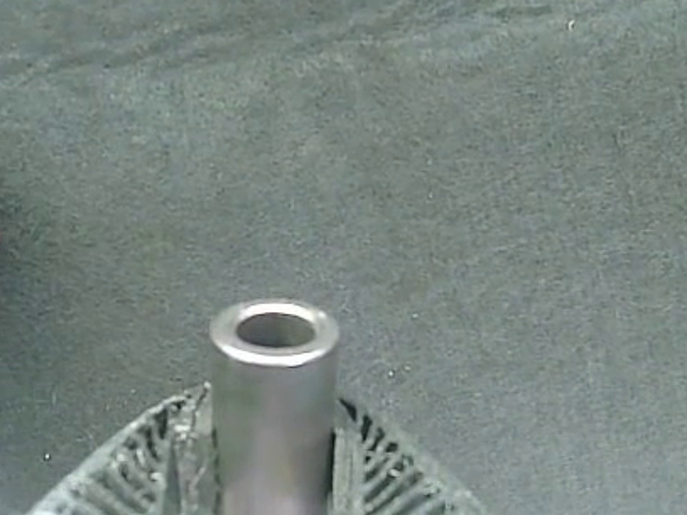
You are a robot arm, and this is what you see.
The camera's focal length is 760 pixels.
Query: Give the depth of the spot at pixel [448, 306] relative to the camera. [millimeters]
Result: 244mm.
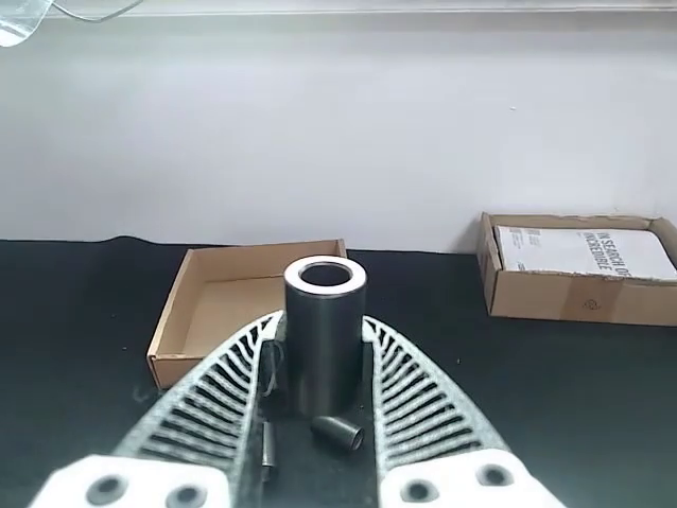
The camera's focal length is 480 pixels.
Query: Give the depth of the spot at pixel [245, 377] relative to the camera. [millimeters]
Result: 106mm.
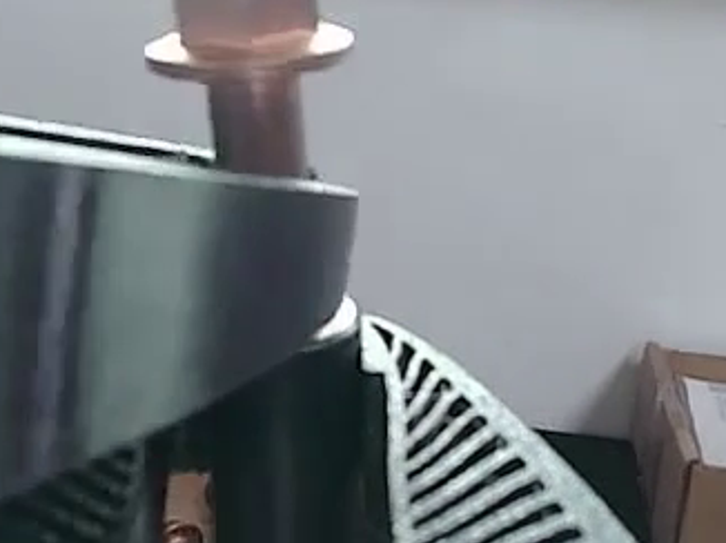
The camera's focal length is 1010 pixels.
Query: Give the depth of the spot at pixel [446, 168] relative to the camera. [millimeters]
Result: 463mm.
